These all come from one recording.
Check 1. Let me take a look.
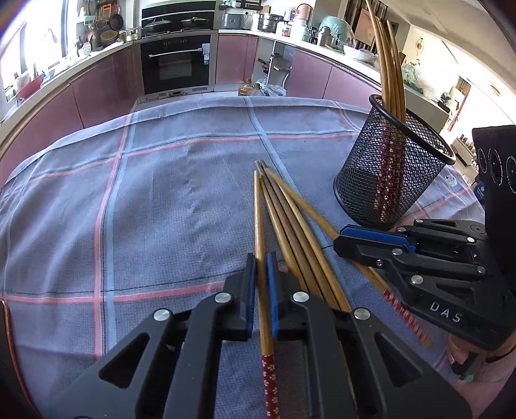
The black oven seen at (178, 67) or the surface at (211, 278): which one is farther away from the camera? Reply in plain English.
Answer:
The farther one is the black oven seen at (178, 67).
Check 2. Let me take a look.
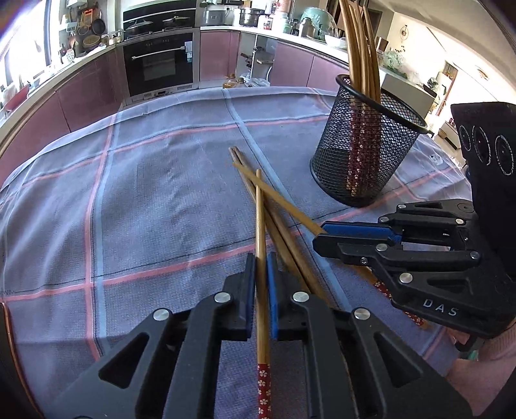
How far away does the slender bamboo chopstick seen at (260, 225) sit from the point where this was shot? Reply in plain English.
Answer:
I'd say 139 mm.
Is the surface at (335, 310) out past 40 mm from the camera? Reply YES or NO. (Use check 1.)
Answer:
YES
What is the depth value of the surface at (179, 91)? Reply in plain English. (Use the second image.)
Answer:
It's about 1892 mm away.
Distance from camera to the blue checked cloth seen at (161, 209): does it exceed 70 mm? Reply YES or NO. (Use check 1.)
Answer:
YES
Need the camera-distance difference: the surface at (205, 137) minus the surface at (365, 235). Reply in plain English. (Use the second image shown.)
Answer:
Approximately 85 mm.
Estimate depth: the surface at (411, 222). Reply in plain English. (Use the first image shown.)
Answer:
177 mm, roughly.
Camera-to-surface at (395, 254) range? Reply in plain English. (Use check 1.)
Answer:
Roughly 95 mm.
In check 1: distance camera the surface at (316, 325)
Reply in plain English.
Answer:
Estimated at 62 mm.
